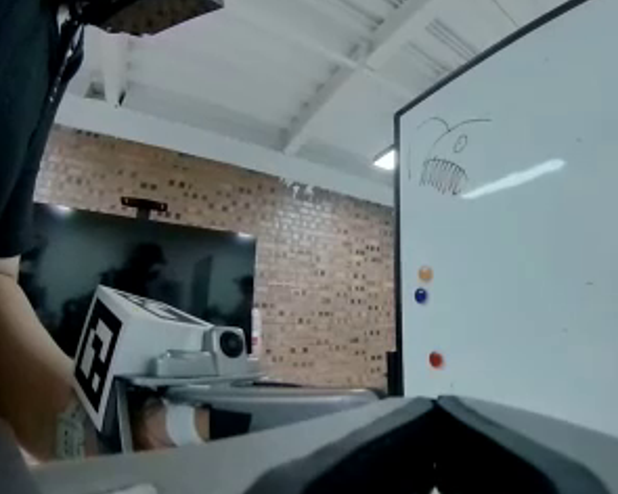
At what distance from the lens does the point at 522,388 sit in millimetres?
355

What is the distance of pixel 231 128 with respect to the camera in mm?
2674

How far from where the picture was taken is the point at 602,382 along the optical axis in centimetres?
25.1

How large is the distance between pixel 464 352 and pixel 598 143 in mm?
392

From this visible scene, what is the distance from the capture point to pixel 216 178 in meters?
2.609

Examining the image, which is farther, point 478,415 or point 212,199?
point 212,199

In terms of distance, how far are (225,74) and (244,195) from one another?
92.0 cm

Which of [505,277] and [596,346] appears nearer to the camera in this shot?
[596,346]

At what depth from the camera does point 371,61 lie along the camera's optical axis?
1727mm

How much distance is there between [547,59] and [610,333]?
442 mm

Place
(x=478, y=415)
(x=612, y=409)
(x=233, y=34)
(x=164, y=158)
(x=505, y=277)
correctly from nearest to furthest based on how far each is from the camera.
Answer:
(x=478, y=415), (x=612, y=409), (x=505, y=277), (x=233, y=34), (x=164, y=158)

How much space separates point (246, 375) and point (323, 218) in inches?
104.62

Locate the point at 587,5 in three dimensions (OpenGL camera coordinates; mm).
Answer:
(400, 406, -293)

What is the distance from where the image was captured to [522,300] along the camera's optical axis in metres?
0.374

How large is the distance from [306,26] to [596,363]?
83.89 inches

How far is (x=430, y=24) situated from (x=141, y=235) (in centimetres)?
198.4

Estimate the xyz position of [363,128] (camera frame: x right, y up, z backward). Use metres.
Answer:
(0.408, 0.987, -2.540)

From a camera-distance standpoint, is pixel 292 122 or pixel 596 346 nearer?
pixel 596 346

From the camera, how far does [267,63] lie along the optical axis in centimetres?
207.0

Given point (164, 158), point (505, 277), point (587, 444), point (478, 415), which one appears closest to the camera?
point (587, 444)

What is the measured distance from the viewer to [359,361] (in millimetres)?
2778

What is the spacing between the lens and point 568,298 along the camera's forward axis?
0.309 m

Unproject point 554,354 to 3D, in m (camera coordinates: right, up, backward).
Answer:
(0.310, -0.151, -0.318)
